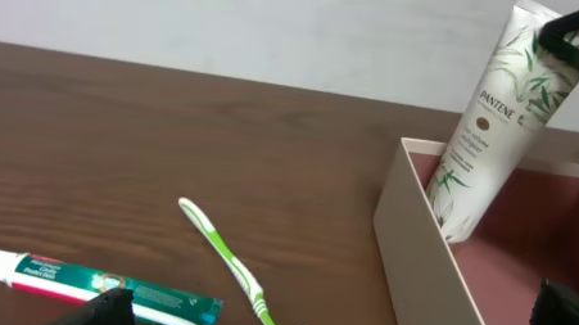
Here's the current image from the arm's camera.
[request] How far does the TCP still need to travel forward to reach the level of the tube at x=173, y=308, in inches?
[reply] 4.8 inches
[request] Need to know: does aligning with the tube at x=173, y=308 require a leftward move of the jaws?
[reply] yes
